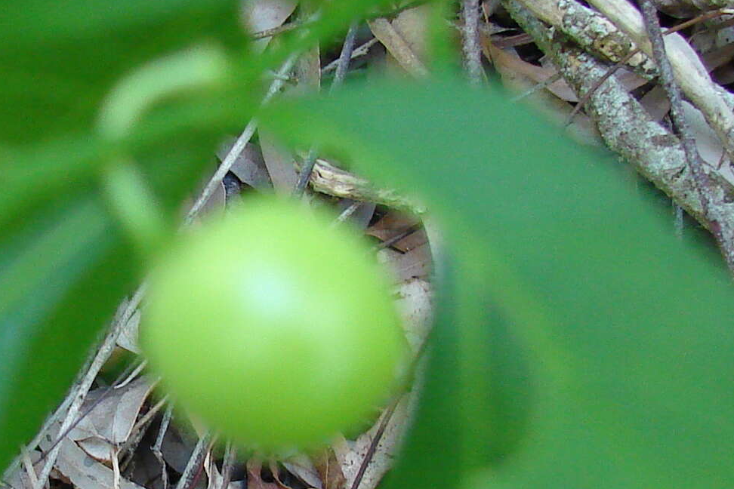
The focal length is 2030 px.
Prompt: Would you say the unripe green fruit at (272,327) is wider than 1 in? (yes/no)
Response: No.

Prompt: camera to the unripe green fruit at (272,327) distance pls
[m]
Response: 0.111 m.

